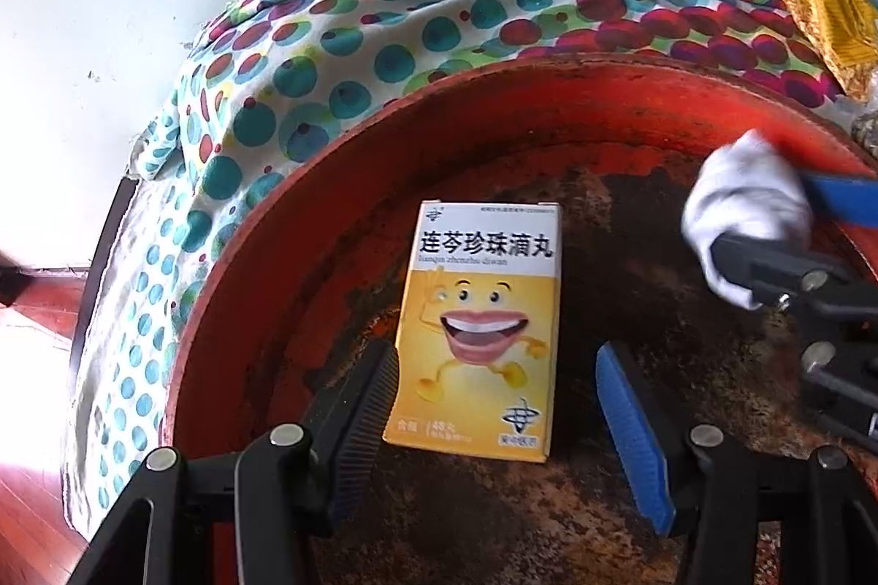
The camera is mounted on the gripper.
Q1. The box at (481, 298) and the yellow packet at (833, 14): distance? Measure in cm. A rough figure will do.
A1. 29 centimeters

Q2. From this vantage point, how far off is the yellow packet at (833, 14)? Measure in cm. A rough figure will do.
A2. 21 centimeters

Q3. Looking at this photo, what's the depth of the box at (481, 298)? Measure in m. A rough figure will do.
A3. 0.14 meters

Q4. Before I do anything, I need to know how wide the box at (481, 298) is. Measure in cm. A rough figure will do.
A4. 5 centimeters

